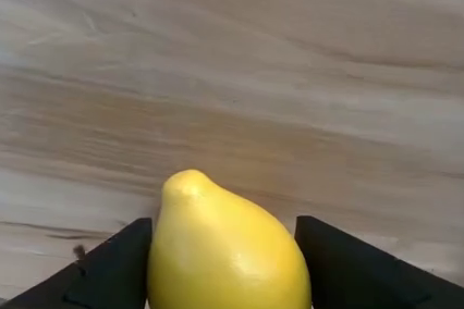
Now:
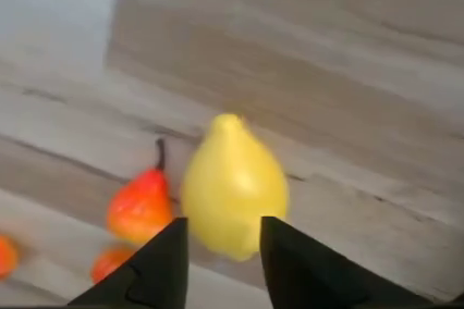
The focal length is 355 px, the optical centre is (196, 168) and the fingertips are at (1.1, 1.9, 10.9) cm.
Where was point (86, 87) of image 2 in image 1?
out of view
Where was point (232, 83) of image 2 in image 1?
[161, 159]
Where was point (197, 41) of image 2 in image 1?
[100, 113]
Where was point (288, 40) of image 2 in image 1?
[225, 94]
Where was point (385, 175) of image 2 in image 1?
[376, 234]
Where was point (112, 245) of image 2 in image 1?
out of view
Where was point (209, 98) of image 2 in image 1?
[133, 183]
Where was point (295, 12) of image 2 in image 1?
[228, 57]
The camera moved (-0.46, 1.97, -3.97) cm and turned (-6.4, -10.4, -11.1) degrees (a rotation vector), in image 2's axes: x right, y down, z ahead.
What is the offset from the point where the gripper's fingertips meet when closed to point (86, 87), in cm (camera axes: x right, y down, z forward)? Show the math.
In image 1: out of view, so can't triangulate
Depth by eye ≈ 15.6 cm
Right of the camera = (x − centre x) × depth ÷ focal length = (86 − 196) × 15.6 ÷ 355 = -4.8 cm
Down from the camera = (y − centre y) × depth ÷ focal length = (87 − 168) × 15.6 ÷ 355 = -3.6 cm
Offset = (right, down, depth) − fingertips = (-4.8, -3.6, 15.6) − (1.1, 1.9, 10.9) = (-5.9, -5.5, 4.7) cm
If I closed now, would that point be between the fingertips? no
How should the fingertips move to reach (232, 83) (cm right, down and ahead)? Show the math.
In image 1: (161, 159)
Lens distortion: small
Without the rotation = (161, 159) rotated by (6.4, 10.4, 11.1) degrees = (232, 119)
Shift in y = 119 − 83 = 36 px
Pixels from centre = 119 − 168 = -49 px
Depth = (focal length × move down − pixels from centre × move ahead) ÷ shift = (355 × 1.97 − (-49) × (-3.97)) ÷ 36 = (699.35 − 194.53) ÷ 36 = 504.82 ÷ 36 = 14.0 cm
Right of the camera = (x − centre x) × depth ÷ focal length = (232 − 196) × 14.0 ÷ 355 = 1.4 cm
Down from the camera = (y − centre y) × depth ÷ focal length = (83 − 168) × 14.0 ÷ 355 = -3.4 cm
Offset = (right, down, depth) − fingertips = (1.4, -3.4, 14.0) − (1.1, 1.9, 10.9) = (0.3, -5.3, 3.1) cm
If I closed now, would that point be between the fingertips? no
